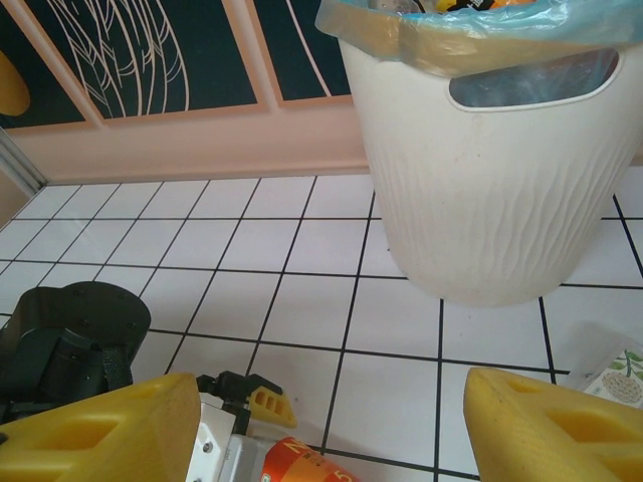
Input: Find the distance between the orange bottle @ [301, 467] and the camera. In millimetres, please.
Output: 300 mm
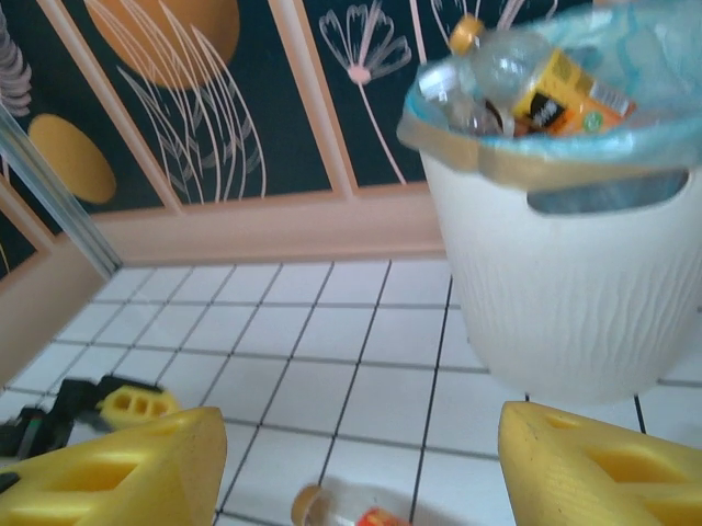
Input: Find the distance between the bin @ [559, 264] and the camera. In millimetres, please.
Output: 306 mm
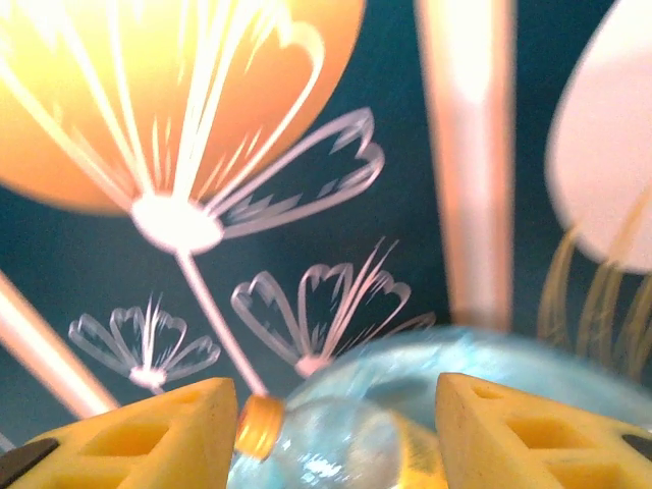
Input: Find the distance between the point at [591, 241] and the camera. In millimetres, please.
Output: 278 mm
